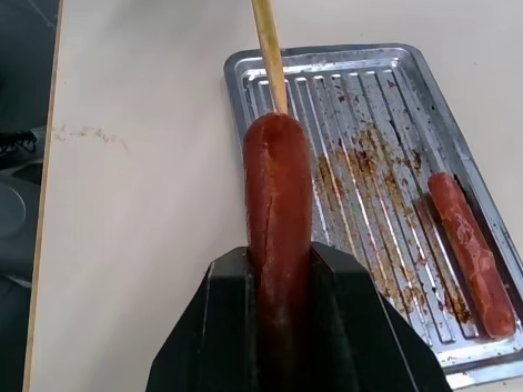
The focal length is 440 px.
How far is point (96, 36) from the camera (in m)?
0.312
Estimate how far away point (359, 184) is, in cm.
25.1
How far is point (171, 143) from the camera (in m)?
0.269
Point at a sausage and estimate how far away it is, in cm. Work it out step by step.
Location: (472, 252)
Opposite edges: (440, 172), (507, 337)
Apparent size = √((507 - 440)² + (337 - 172)²) = 178 px
Physical size ≈ 9.1 cm
Depth = focal length · physical size / apparent size = 440 · 9.1 / 178 = 22.5 cm
